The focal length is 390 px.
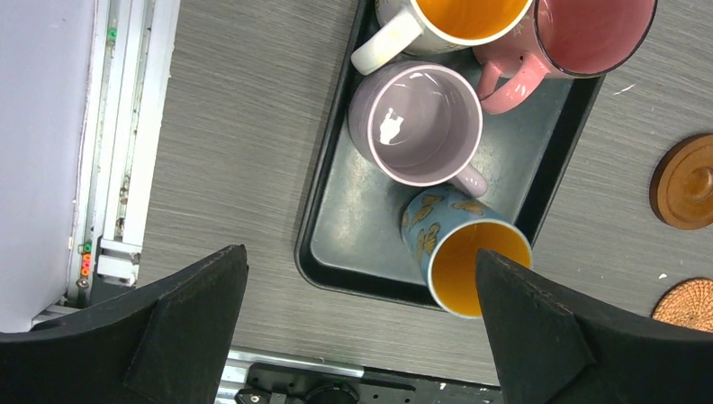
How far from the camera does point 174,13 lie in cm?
33.2

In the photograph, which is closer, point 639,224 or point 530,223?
point 530,223

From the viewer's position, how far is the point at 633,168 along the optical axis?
0.419 m

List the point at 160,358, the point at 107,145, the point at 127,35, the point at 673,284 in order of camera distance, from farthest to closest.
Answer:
the point at 673,284 → the point at 107,145 → the point at 127,35 → the point at 160,358

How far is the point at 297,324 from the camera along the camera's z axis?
42.9 centimetres

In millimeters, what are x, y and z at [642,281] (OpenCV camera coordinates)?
(352, 98, 465)

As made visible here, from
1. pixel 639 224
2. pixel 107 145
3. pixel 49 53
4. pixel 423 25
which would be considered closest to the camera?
pixel 423 25

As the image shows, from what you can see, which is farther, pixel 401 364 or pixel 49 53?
pixel 401 364

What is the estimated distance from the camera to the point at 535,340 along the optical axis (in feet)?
0.311

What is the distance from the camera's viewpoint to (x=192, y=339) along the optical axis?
103mm

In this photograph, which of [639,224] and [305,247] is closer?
[305,247]

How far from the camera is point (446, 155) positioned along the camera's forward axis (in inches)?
13.47

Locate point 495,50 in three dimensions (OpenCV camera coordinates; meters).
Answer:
(0.113, -0.122, 0.312)

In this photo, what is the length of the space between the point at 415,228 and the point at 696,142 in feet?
1.082

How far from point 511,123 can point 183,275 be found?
0.360 m

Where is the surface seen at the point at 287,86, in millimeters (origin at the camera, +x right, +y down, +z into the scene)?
(-62, -105, 357)

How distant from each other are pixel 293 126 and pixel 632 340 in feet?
1.106

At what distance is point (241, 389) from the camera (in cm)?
43.4

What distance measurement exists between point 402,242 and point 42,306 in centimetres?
37.9

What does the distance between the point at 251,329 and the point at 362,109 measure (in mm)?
270

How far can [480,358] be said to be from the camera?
0.470 meters

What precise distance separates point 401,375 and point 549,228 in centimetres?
24.5

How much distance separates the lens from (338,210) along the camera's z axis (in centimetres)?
39.5
